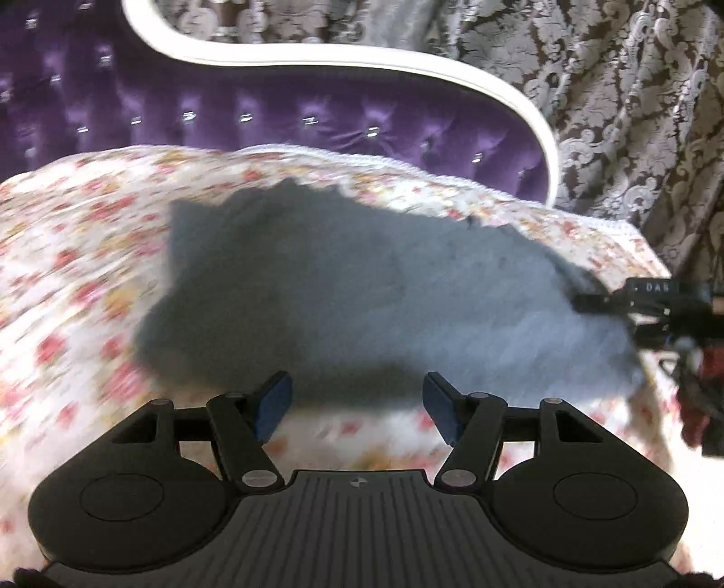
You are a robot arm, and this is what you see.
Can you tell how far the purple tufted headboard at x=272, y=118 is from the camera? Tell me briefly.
It's about 419 millimetres away.
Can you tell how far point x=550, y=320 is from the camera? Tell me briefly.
It's about 252 millimetres away.
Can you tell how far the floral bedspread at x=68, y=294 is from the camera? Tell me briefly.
It's about 171 millimetres away.
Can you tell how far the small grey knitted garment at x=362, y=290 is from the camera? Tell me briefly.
It's about 232 millimetres away.
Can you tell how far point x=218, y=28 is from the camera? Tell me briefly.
It's about 356 millimetres away.
